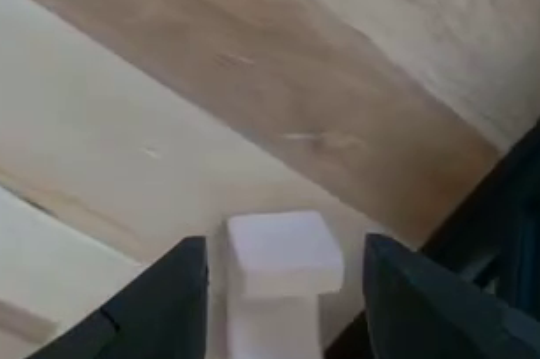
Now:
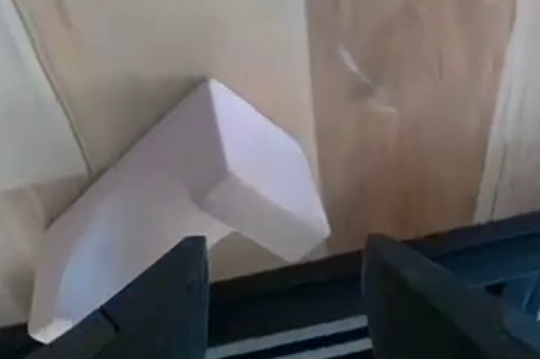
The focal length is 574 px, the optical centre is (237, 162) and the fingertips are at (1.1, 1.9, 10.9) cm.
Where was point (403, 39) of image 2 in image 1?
[313, 101]
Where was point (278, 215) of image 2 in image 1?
[291, 276]
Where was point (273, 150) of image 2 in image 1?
[283, 232]
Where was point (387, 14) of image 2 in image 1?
[287, 99]
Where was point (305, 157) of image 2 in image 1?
[320, 215]
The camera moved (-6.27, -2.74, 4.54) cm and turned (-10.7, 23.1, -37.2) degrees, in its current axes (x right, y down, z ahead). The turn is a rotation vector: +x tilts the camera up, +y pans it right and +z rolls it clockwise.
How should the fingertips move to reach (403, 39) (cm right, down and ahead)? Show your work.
In image 1: (313, 101)
Lens distortion: small
With the camera's turn undone = (313, 101) rotated by (10.7, -23.1, 37.2) degrees = (151, -20)
Shift in x = 151 - 403 = -252 px
Pixels from centre = 151 - 237 = -86 px
Depth = (focal length * move right - pixels from centre * move ahead) / shift = (574 * (-6.27) - (-86) * 4.54) / (-252) = (-3598.98 - (-390.44)) / (-252) = -3208.54 / (-252) = 12.7 cm
Right of the camera = (x - centre x) * depth / focal length = (403 - 237) * 12.7 / 574 = 3.7 cm
Down from the camera = (y - centre y) * depth / focal length = (39 - 162) * 12.7 / 574 = -2.7 cm
From the fingertips = (right, down, depth) - fingertips = (3.7, -2.7, 12.7) - (1.1, 1.9, 10.9) = (2.6, -4.6, 1.8) cm
Between the fingers? no
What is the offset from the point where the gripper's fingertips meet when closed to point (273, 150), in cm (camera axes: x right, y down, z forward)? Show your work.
In image 1: (283, 232)
Lens distortion: small
With the camera's turn undone = (283, 232) rotated by (10.7, -23.1, 37.2) degrees = (41, 69)
Shift in x = 41 - 273 = -232 px
Pixels from centre = 41 - 237 = -196 px
Depth = (focal length * move right - pixels from centre * move ahead) / shift = (574 * (-6.27) - (-196) * 4.54) / (-232) = (-3598.98 - (-889.84)) / (-232) = -2709.14 / (-232) = 11.7 cm
Right of the camera = (x - centre x) * depth / focal length = (273 - 237) * 11.7 / 574 = 0.7 cm
Down from the camera = (y - centre y) * depth / focal length = (150 - 162) * 11.7 / 574 = -0.2 cm
From the fingertips = (right, down, depth) - fingertips = (0.7, -0.2, 11.7) - (1.1, 1.9, 10.9) = (-0.4, -2.1, 0.8) cm
Between the fingers? maybe
